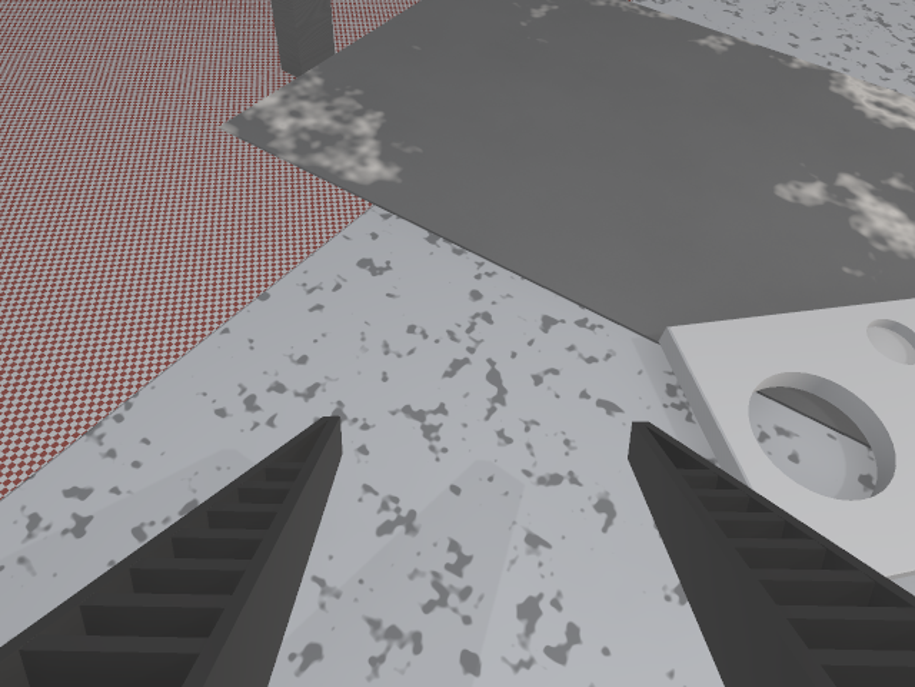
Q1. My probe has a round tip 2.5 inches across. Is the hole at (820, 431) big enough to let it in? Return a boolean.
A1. False

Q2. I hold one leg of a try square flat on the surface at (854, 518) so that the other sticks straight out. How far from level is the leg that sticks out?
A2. Around 90°.

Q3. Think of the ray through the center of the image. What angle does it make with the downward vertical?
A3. Around 37°.

